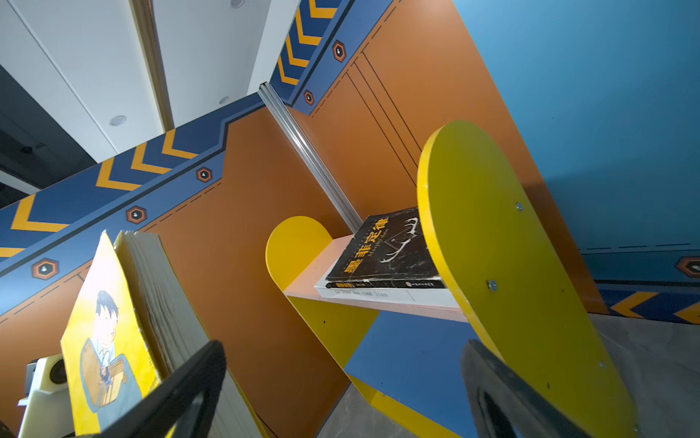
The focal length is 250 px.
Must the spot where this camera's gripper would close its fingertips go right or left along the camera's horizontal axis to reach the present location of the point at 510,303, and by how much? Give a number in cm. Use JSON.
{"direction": "right", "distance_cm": 17.3}

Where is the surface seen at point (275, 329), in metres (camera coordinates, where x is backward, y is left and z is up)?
(-0.780, 0.209, -0.347)

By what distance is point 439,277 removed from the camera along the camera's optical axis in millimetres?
222

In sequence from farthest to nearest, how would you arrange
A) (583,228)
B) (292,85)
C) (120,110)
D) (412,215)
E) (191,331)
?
1. (120,110)
2. (292,85)
3. (583,228)
4. (412,215)
5. (191,331)

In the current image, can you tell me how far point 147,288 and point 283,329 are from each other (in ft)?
2.224

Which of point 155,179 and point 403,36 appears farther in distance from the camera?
point 155,179

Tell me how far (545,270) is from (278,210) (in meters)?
0.726

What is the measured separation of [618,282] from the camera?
49.0 centimetres

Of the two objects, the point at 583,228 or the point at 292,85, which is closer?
the point at 583,228

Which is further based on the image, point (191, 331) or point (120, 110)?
point (120, 110)

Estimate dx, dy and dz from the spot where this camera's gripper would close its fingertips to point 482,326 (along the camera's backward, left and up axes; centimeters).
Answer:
(-12.4, -12.6, -4.5)

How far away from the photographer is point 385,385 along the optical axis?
21.54 inches

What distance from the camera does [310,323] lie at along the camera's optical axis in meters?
0.645

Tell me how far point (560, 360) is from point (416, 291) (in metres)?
0.197

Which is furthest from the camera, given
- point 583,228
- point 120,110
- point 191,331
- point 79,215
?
point 120,110

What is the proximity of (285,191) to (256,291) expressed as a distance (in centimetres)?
32.5

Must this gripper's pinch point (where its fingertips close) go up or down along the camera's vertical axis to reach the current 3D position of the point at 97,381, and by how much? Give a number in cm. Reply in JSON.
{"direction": "down", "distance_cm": 7.4}

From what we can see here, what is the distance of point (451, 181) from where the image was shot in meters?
0.236

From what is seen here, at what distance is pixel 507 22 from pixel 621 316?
1.966ft

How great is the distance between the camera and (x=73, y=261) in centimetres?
58.4

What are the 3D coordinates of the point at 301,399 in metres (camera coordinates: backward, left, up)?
(-0.782, 0.129, -0.556)

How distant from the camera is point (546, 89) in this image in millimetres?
403

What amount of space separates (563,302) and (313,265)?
48.9cm

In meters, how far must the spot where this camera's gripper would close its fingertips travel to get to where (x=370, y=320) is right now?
0.705

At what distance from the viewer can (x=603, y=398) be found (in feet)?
1.077

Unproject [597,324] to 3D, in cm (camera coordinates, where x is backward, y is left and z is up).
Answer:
(-51.9, -54.0, -22.1)

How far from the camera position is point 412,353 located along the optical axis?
56.8 centimetres
